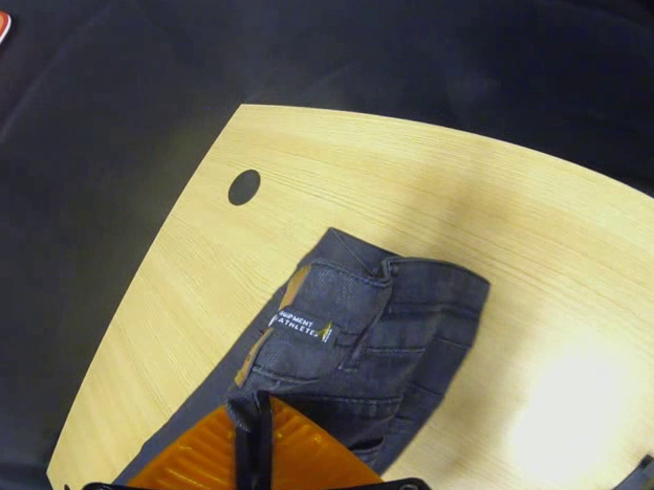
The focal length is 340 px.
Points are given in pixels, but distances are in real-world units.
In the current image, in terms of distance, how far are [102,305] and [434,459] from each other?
465 mm

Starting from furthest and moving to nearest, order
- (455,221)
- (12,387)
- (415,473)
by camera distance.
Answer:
(12,387) → (455,221) → (415,473)

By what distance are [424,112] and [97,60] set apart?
52.8 centimetres

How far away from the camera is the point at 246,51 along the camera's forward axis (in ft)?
1.29

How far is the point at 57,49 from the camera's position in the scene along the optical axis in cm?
20.4

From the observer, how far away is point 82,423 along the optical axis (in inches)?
15.22

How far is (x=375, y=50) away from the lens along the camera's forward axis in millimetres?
459

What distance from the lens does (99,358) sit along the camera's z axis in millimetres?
412

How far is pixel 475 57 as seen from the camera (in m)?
0.48

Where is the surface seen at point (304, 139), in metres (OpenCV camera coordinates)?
(-0.019, -0.126, 0.340)

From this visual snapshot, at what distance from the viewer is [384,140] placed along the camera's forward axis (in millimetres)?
282

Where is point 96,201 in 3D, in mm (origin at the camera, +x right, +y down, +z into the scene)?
(-272, -65, 333)

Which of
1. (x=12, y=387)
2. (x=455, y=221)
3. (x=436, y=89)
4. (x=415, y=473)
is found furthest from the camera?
(x=436, y=89)

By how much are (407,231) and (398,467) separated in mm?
185

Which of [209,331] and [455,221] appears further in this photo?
[209,331]

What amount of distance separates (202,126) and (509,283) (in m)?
0.41

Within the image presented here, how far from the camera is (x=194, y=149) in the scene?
41.9cm

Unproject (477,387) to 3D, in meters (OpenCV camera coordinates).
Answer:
(0.098, 0.094, 0.174)

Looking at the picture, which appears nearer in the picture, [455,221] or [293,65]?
[455,221]

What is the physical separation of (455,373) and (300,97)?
1.607 feet

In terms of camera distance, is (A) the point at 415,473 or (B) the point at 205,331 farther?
(B) the point at 205,331

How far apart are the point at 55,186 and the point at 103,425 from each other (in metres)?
0.41

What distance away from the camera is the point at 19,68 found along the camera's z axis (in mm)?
180
